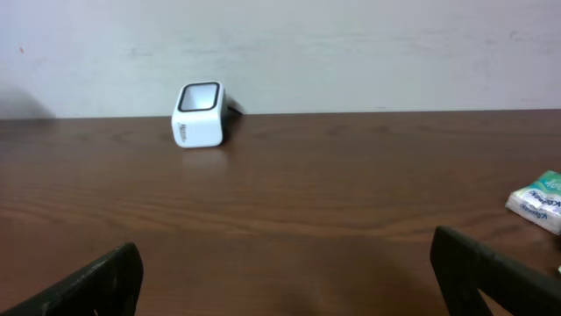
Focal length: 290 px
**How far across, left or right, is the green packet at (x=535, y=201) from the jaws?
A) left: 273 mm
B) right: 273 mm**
B

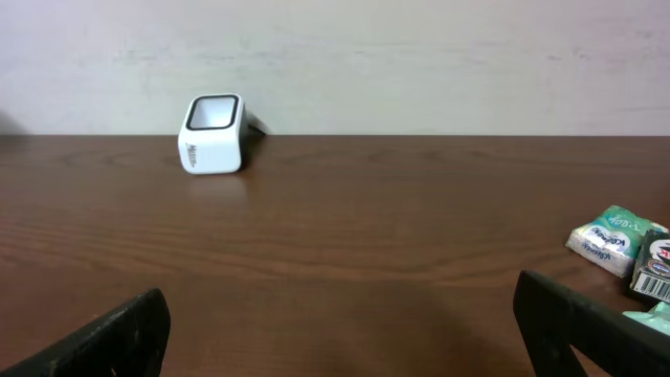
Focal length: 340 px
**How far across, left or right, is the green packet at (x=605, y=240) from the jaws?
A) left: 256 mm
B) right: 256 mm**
B

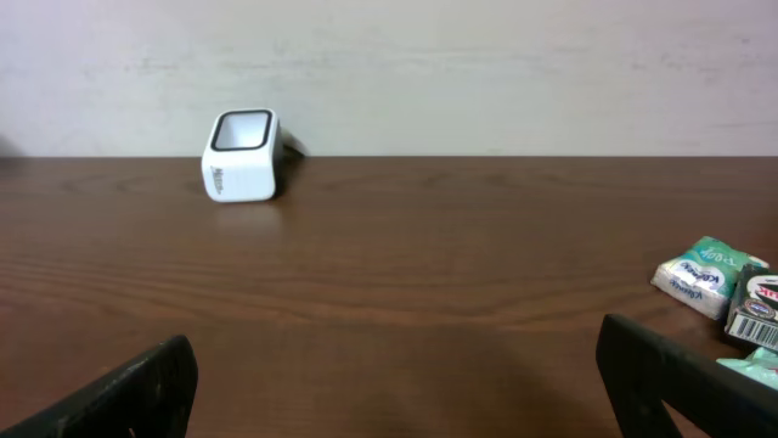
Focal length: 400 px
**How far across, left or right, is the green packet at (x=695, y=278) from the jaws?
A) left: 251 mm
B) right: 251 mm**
B

